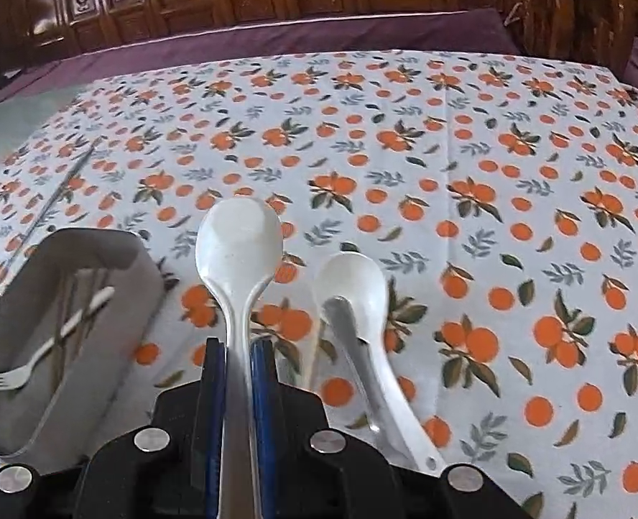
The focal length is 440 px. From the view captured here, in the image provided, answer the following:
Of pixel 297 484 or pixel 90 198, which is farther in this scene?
pixel 90 198

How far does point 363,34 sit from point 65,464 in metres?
1.11

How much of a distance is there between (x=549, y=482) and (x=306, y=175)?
1.178 ft

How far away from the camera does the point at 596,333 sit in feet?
0.94

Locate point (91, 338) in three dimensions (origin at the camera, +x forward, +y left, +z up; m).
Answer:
(0.270, 0.153, -0.055)

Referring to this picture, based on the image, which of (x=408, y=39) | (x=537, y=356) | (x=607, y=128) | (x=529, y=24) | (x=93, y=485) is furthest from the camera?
(x=408, y=39)

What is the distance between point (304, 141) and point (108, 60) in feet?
3.79

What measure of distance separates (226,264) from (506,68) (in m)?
0.61

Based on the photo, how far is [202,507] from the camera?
6.7 cm

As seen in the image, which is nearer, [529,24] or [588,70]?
[588,70]

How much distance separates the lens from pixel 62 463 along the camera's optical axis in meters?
0.24

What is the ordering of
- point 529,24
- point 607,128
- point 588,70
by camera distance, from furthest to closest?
point 529,24 → point 588,70 → point 607,128

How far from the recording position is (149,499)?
6.6 cm

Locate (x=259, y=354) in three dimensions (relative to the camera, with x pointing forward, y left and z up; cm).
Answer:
(11.4, 1.5, -2.5)

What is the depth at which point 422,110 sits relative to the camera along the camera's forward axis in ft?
1.71

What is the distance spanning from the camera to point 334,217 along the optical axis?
406mm

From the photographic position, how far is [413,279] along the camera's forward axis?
0.34 metres

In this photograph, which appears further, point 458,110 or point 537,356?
point 458,110

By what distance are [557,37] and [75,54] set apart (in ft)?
5.64

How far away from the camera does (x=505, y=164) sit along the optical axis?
428 millimetres

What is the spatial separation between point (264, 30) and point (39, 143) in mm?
774

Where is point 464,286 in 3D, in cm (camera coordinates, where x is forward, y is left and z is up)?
(33.4, -11.5, -2.1)

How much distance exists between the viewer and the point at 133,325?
31.9cm
